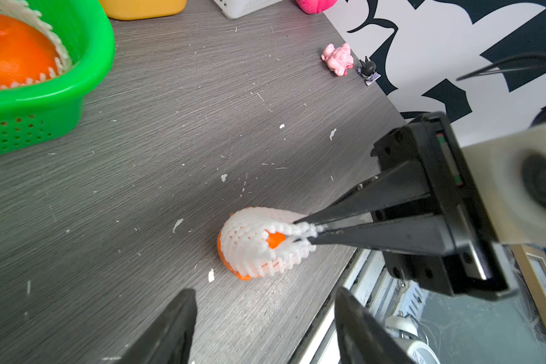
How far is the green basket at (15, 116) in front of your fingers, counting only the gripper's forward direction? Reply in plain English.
The approach depth from the fingertips to the green basket at (15, 116) is about 66 millimetres.

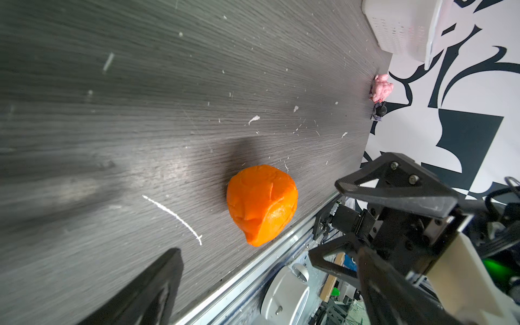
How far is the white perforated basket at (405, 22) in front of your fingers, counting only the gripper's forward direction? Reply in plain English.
The approach depth from the fingertips to the white perforated basket at (405, 22) is about 255 millimetres.

